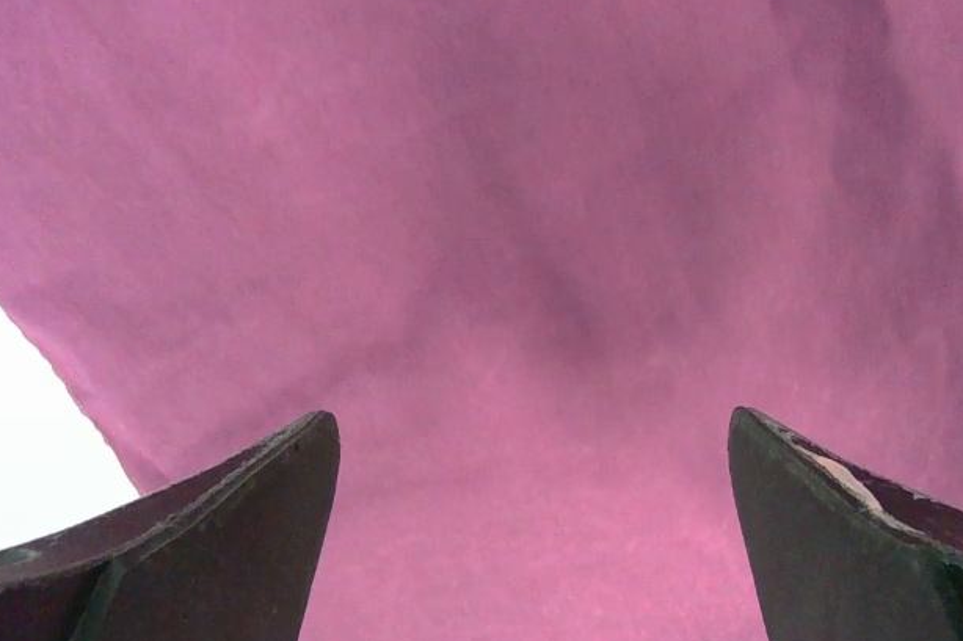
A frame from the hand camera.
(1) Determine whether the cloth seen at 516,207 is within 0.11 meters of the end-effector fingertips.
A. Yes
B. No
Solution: A
